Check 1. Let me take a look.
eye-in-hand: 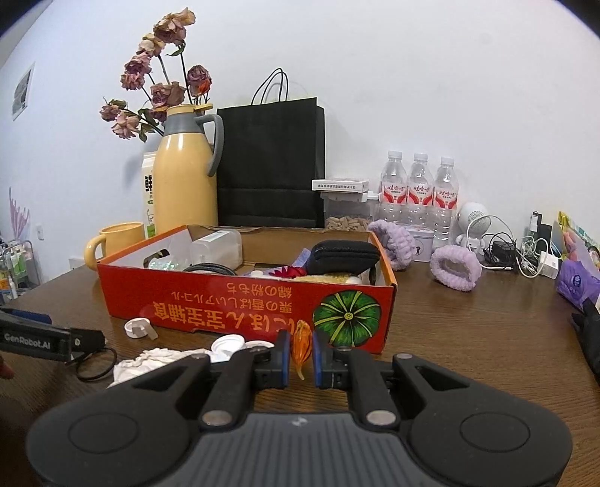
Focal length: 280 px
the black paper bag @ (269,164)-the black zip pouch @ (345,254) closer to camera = The black zip pouch
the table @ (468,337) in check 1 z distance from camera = 10.6 inches
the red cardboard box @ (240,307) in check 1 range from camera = 9.7 inches
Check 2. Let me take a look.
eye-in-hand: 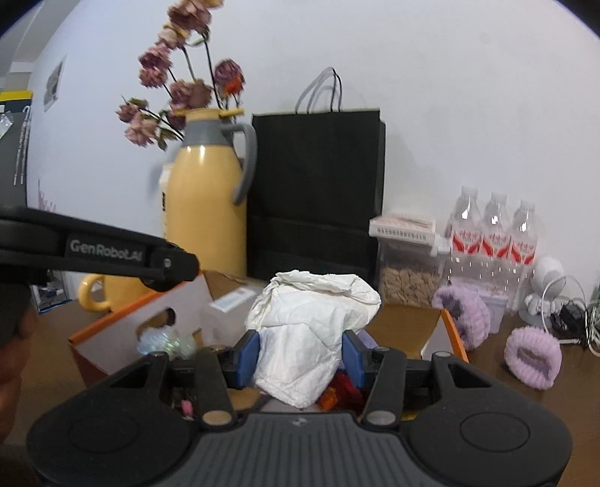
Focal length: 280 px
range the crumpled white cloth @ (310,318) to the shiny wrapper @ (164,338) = 6.9 inches
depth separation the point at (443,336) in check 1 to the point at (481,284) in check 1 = 5.6 inches
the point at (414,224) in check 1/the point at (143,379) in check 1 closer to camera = The point at (143,379) in check 1
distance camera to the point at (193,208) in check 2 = 15.2 inches
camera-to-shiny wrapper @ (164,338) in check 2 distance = 9.5 inches
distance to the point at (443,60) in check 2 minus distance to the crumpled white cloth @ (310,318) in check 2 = 9.4 inches
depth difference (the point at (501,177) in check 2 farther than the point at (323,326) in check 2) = 10.7 inches
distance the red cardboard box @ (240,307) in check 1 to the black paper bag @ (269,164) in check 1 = 16.4 inches
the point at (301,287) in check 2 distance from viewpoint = 6.3 inches
